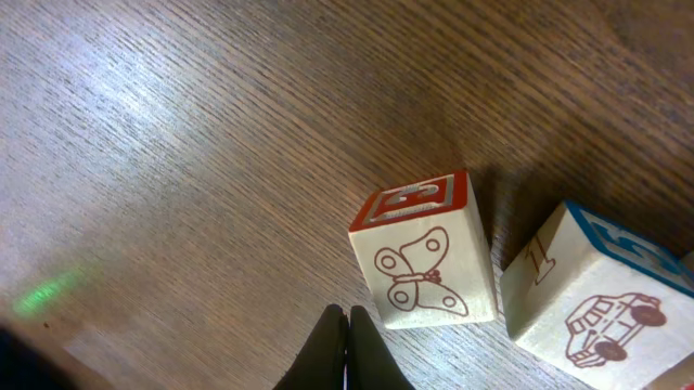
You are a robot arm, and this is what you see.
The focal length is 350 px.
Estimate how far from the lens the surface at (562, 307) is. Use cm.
7.8 cm
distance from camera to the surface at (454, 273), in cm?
8.2 cm
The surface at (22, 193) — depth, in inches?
6.7 in
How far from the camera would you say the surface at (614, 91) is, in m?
0.085 m
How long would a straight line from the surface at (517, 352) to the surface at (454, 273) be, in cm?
6.1 cm
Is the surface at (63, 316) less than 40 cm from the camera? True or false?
True
